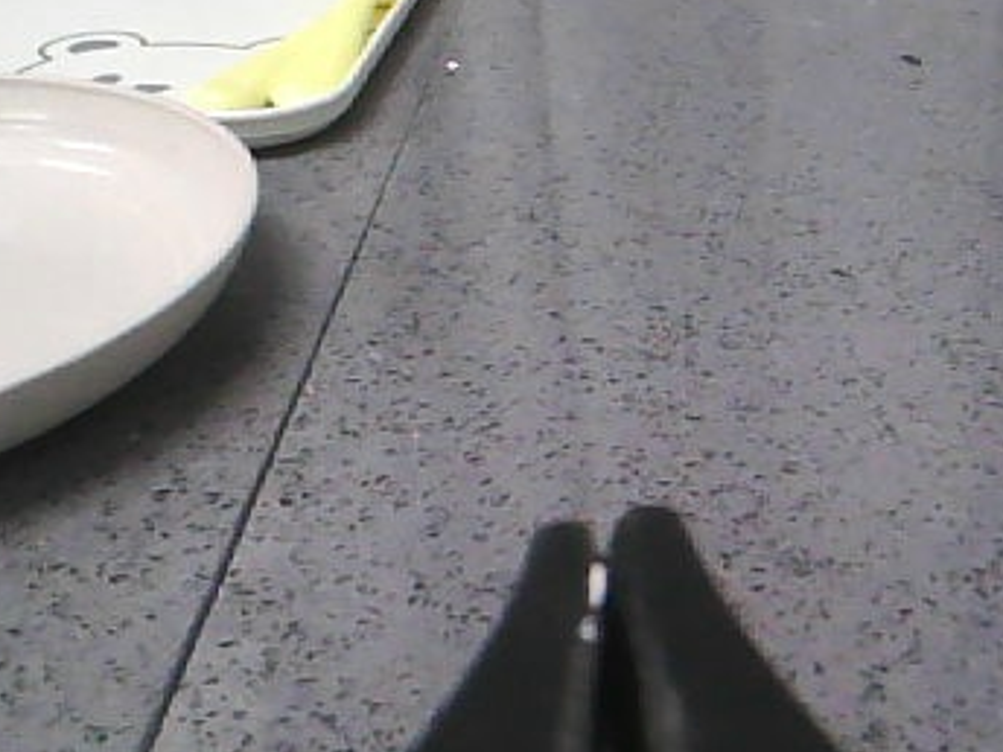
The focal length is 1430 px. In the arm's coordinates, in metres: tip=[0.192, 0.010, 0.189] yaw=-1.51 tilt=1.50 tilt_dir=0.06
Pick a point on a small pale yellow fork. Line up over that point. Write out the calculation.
Small pale yellow fork: at (310, 48)
Going straight down, the gripper lands: below the image
Error right in the image ≈ -0.104 m
Error up in the image ≈ 0.371 m
Image right, in the arm's axes = (cos(yaw), sin(yaw)) = (cos(-1.51), sin(-1.51)) = (0.061, -0.998)
Image up, in the arm's axes = (-sin(yaw), cos(yaw)) = (0.998, 0.061)
Move = error right * image right + error up * image up = -0.104 * (0.061, -0.998) + 0.371 * (0.998, 0.061) = (0.364, 0.126) m
Target = tip + move = (0.192, 0.010) + (0.364, 0.126) = (0.556, 0.136) m
Distance to move = sqrt(0.364^2 + 0.126^2) = 0.385 m
Lined up already (within 0.02 m)? 0.385 >= 0.02, so no
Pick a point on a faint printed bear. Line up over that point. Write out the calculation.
Faint printed bear: at (115, 53)
Going straight down, the gripper lands: below the image
Error right in the image ≈ -0.177 m
Error up in the image ≈ 0.393 m
Image right, in the arm's axes = (cos(yaw), sin(yaw)) = (cos(-1.51), sin(-1.51)) = (0.061, -0.998)
Image up, in the arm's axes = (-sin(yaw), cos(yaw)) = (0.998, 0.061)
Move = error right * image right + error up * image up = -0.177 * (0.061, -0.998) + 0.393 * (0.998, 0.061) = (0.381, 0.201) m
Target = tip + move = (0.192, 0.010) + (0.381, 0.201) = (0.573, 0.211) m
Distance to move = sqrt(0.381^2 + 0.201^2) = 0.431 m
Lined up already (within 0.02 m)? 0.431 >= 0.02, so no
